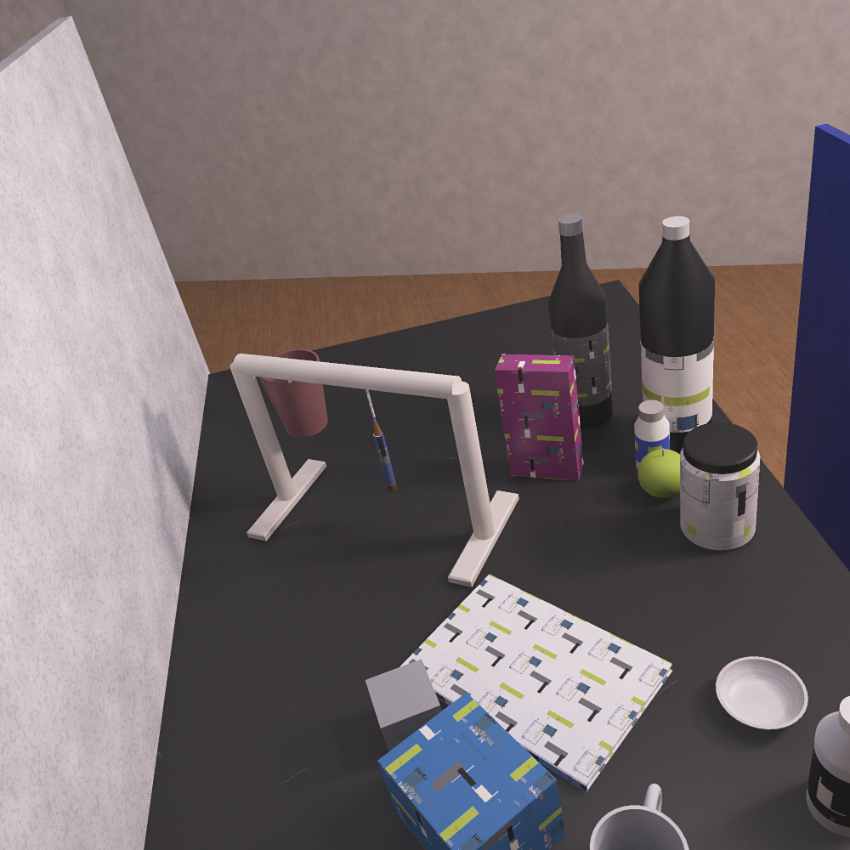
Relative to the camera, the marker at x=384, y=457 sits at a depth of 103.5cm.
The bottle at x=581, y=325 is at a depth of 110.0cm.
The depth of the jar at x=719, y=485 is 90.9cm.
The spot at pixel x=461, y=456 has a depth from the camera of 96.7cm.
Measured in 3D, the distance from the jar at x=719, y=485 to the bottle at x=581, y=325 is 29.6cm.
